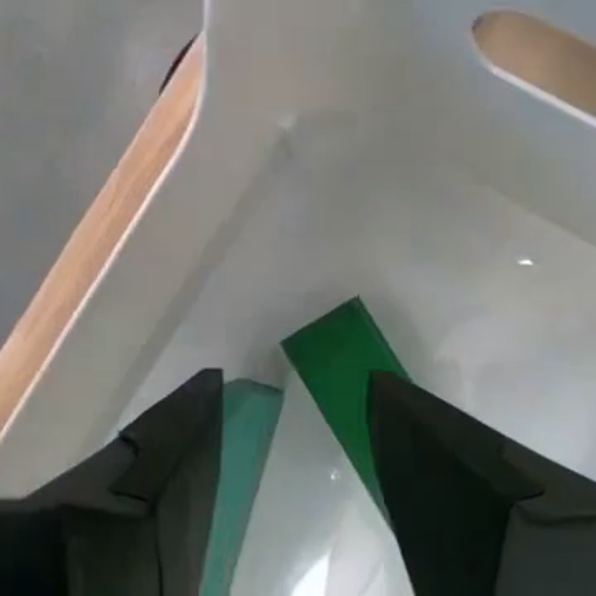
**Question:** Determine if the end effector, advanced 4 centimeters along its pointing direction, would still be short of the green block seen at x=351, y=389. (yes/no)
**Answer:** No.

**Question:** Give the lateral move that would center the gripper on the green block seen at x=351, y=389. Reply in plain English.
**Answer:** Measured left/right from the fingertips, the green block seen at x=351, y=389 sits 1.5 centimeters right.

